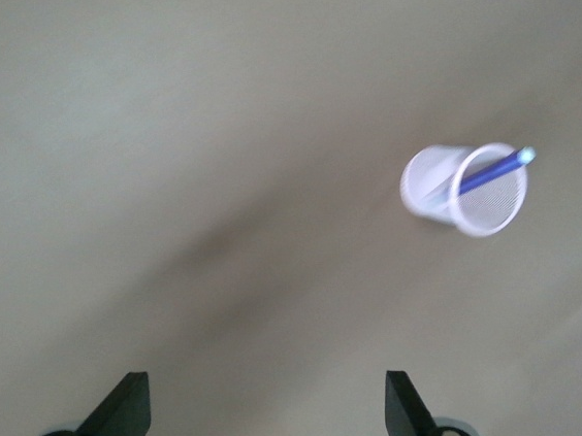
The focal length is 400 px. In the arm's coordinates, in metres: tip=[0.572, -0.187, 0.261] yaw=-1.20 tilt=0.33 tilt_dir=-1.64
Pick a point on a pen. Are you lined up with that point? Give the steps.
Pen: at (491, 171)
Going straight down, the gripper lands at: (206, 235)
Gap right in the picture ≈ 0.276 m
Gap up in the picture ≈ 0.062 m
Picture right, in the arm's axes = (cos(yaw), sin(yaw)) = (cos(-1.20), sin(-1.20)) = (0.362, -0.932)
Picture up, in the arm's axes = (-sin(yaw), cos(yaw)) = (0.932, 0.362)
Move = gap right × picture right + gap up × picture up = 0.276 × (0.362, -0.932) + 0.062 × (0.932, 0.362) = (0.158, -0.235) m
New position = tip + move = (0.572, -0.187) + (0.158, -0.235) = (0.730, -0.422) m
Distance to move = √(0.158² + (-0.235)²) = 0.283 m
Lined up (within 0.02 m)? 0.283 ≥ 0.02, so no
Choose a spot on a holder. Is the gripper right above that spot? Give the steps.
Holder: at (437, 187)
Going straight down, the gripper lands at: (206, 235)
Gap right in the picture ≈ 0.240 m
Gap up in the picture ≈ 0.044 m
Picture right, in the arm's axes = (cos(yaw), sin(yaw)) = (cos(-1.20), sin(-1.20)) = (0.362, -0.932)
Picture up, in the arm's axes = (-sin(yaw), cos(yaw)) = (0.932, 0.362)
Move = gap right × picture right + gap up × picture up = 0.240 × (0.362, -0.932) + 0.044 × (0.932, 0.362) = (0.128, -0.208) m
New position = tip + move = (0.572, -0.187) + (0.128, -0.208) = (0.700, -0.395) m
Distance to move = √(0.128² + (-0.208)²) = 0.244 m
Lined up (within 0.02 m)? 0.244 ≥ 0.02, so no
